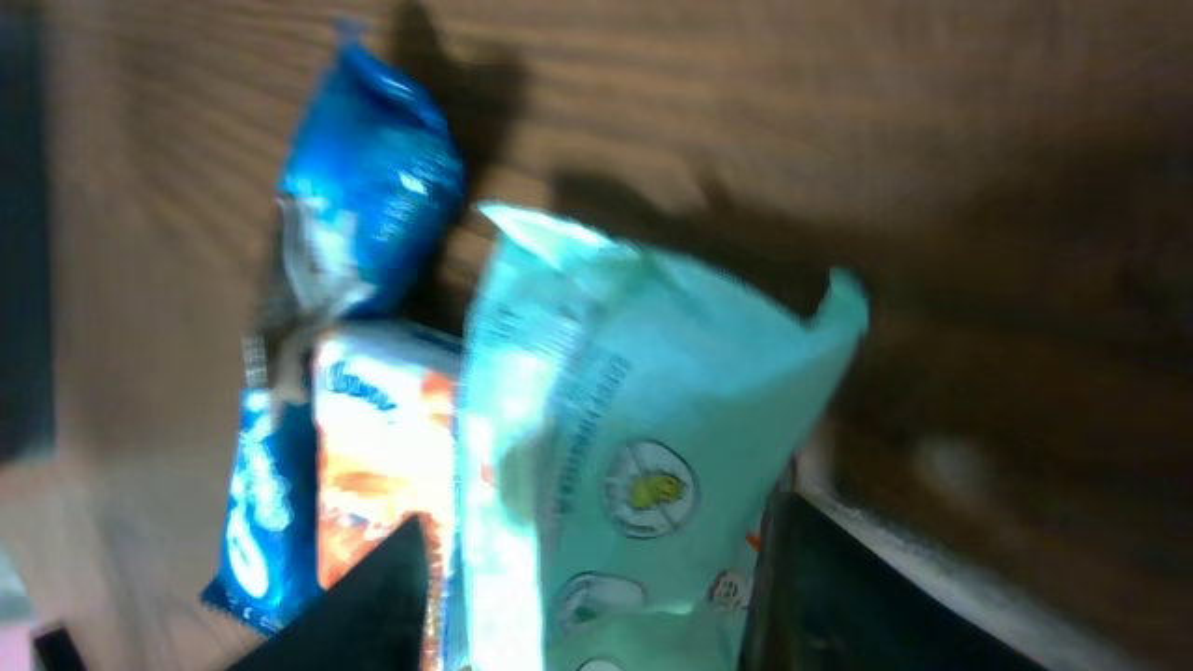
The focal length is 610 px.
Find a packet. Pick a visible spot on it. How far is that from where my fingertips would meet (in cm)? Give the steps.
Where the fingertips would meet: at (589, 555), depth ≈ 9.5 cm
Packet: at (653, 381), depth ≈ 9.2 cm
Ahead = object depth - fingertip depth = 9.2 - 9.5 = -0.3 cm
Right of the fingertips ≈ 1.0 cm
Down from the fingertips ≈ -2.8 cm
Total distance = √(ahead² + right² + down²) = √((-0.3)² + 1.0² + (-2.8)²) = 3.0 cm
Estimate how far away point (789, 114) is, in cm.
10.0
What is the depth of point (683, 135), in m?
0.112
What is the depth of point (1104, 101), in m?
0.076
